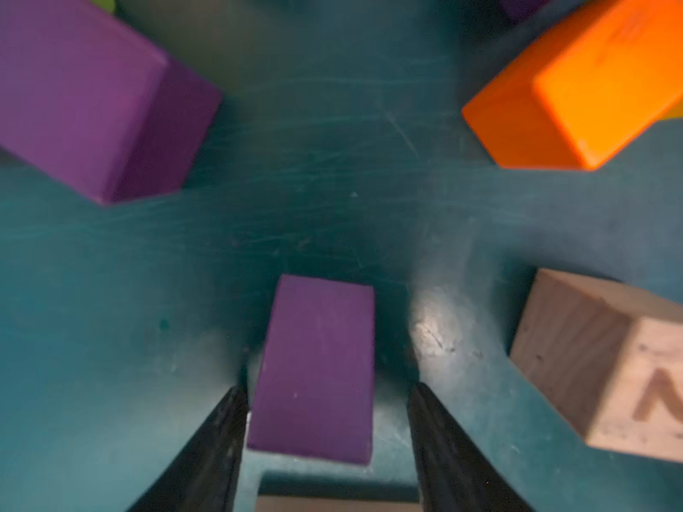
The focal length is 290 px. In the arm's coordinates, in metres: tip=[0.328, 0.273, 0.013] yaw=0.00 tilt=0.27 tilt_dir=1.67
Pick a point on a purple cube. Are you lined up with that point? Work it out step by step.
Purple cube: at (75, 93)
Spot straight below the gripper: (323, 401)
Offset right in the image ≈ -0.045 m
Offset up in the image ≈ 0.082 m
Image right, in the arm's axes = (cos(yaw), sin(yaw)) = (cos(0.00), sin(0.00)) = (1.000, 0.000)
Image up, in the arm's axes = (-sin(yaw), cos(yaw)) = (0.000, 1.000)
Move = offset right · image right + offset up · image up = -0.045 · (1.000, 0.000) + 0.082 · (0.000, 1.000) = (-0.045, 0.082) m
New position = tip + move = (0.328, 0.273) + (-0.045, 0.082) = (0.283, 0.355) m
Distance to move = √((-0.045)² + 0.082²) = 0.094 m
Lined up (within 0.02 m)? 0.094 ≥ 0.02, so no
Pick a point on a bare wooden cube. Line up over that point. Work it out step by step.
Bare wooden cube: at (627, 359)
Spot straight below the gripper: (323, 401)
Offset right in the image ≈ 0.064 m
Offset up in the image ≈ 0.034 m
Image right, in the arm's axes = (cos(yaw), sin(yaw)) = (cos(0.00), sin(0.00)) = (1.000, 0.000)
Image up, in the arm's axes = (-sin(yaw), cos(yaw)) = (0.000, 1.000)
Move = offset right · image right + offset up · image up = 0.064 · (1.000, 0.000) + 0.034 · (0.000, 1.000) = (0.064, 0.034) m
New position = tip + move = (0.328, 0.273) + (0.064, 0.034) = (0.392, 0.307) m
Distance to move = √(0.064² + 0.034²) = 0.072 m
Lined up already (within 0.02 m)? 0.072 ≥ 0.02, so no
